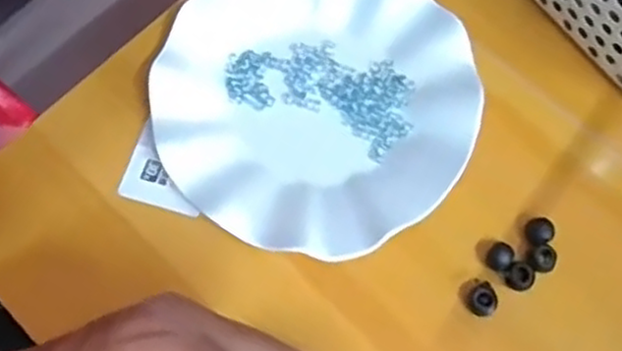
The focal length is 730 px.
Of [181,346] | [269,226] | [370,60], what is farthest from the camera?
[370,60]

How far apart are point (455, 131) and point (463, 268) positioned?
76 millimetres

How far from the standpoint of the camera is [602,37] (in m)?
0.409

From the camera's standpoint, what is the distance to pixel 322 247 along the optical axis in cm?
38.5

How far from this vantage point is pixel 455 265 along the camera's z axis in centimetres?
40.9

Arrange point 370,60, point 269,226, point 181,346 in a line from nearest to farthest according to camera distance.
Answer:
point 181,346 < point 269,226 < point 370,60

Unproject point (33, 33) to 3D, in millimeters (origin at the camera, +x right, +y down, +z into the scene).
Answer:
(-400, -205, 1038)

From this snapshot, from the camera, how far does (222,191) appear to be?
1.319 ft

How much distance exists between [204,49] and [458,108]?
154 millimetres

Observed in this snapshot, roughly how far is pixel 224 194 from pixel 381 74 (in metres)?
0.119

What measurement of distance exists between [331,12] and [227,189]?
12.9 cm

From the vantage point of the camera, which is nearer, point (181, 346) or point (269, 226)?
point (181, 346)

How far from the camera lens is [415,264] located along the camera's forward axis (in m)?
0.411

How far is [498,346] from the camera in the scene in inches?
15.68

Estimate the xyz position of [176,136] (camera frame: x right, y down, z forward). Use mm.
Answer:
(-76, -23, 412)

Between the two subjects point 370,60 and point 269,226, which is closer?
point 269,226

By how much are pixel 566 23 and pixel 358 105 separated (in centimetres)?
13.7

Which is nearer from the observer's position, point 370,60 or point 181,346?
point 181,346

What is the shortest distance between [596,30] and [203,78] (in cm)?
22.9

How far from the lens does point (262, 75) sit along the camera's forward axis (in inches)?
17.04

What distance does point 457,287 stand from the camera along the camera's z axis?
405mm

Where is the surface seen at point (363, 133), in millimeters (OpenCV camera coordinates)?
(30, -25, 424)

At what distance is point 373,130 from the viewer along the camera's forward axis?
0.424 metres
